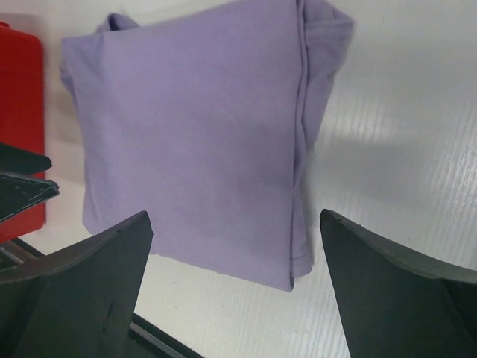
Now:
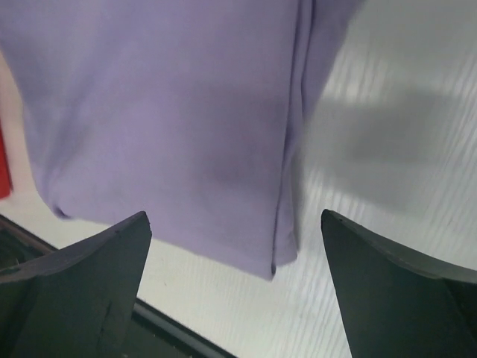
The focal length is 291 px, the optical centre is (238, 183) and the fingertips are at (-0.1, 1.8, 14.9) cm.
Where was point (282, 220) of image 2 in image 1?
[296, 231]
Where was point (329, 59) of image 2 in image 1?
[323, 104]
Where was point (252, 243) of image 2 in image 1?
[271, 255]
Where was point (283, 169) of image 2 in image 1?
[294, 186]
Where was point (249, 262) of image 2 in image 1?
[270, 275]
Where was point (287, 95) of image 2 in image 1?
[293, 126]
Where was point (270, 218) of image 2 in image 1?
[286, 228]
